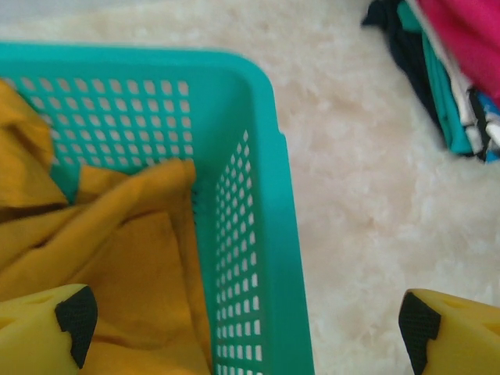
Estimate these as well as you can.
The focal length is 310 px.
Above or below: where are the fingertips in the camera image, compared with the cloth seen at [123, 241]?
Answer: In the camera image, the fingertips are below the cloth seen at [123, 241].
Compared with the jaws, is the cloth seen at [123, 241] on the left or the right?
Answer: Should be left.
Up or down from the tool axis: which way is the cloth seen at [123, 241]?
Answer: Go down.
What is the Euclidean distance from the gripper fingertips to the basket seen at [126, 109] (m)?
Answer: I estimate 0.163 m.
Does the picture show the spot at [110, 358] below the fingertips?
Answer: Yes.
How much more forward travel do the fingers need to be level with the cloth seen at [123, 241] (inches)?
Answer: That'd be 4.3 in.
